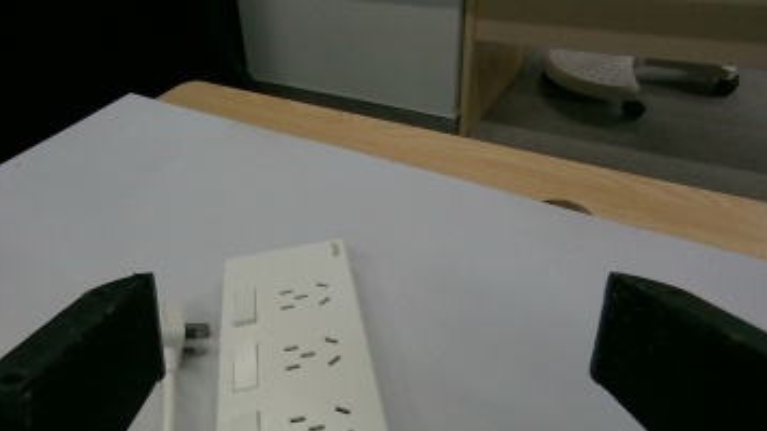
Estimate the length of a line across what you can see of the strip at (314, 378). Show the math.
Real span: about 8.6 cm
Opposite edges: (218, 378), (375, 378)
Apparent span = 375 - 218 = 157 px
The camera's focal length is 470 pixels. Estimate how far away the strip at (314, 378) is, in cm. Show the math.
Depth = focal length * real span / apparent span = 470 * 8.6 / 157 = 25.7 cm
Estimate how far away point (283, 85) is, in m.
1.755
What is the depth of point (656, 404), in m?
0.080
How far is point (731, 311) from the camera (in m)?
0.277
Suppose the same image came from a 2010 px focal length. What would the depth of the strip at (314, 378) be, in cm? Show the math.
Depth = focal length * real span / apparent span = 2010 * 8.6 / 157 = 110.1 cm
